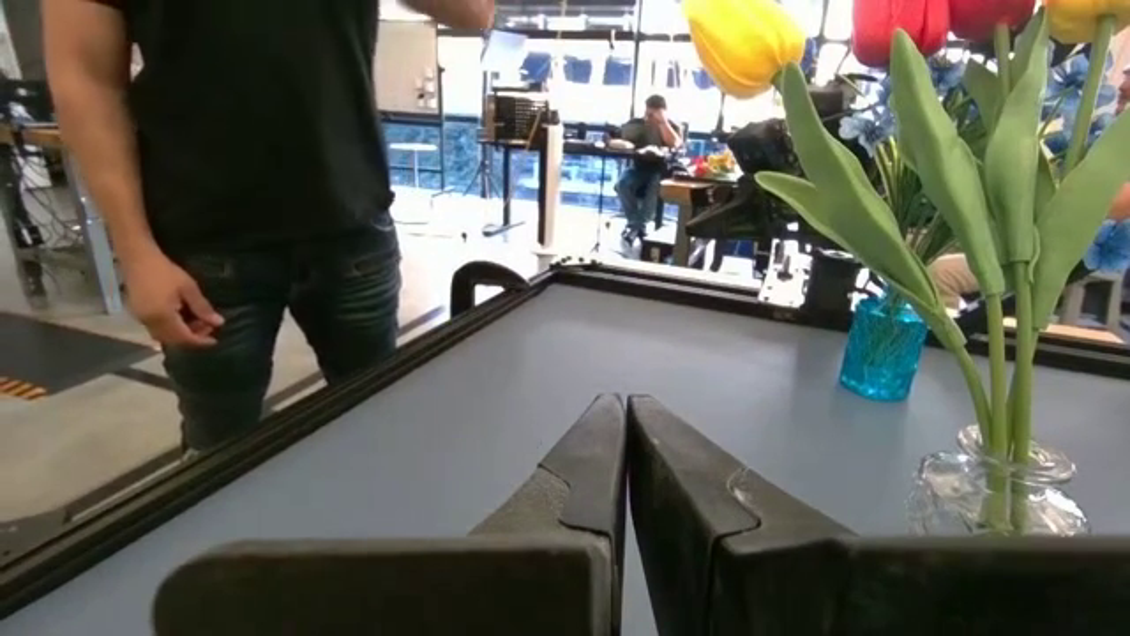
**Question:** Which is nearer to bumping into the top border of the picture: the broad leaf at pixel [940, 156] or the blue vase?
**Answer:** the broad leaf

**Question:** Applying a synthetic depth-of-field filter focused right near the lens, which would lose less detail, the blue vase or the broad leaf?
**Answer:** the broad leaf

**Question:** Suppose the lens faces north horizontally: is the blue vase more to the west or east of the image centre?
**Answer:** east

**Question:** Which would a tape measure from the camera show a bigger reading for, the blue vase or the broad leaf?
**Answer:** the blue vase

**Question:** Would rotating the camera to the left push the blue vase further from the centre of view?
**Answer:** yes

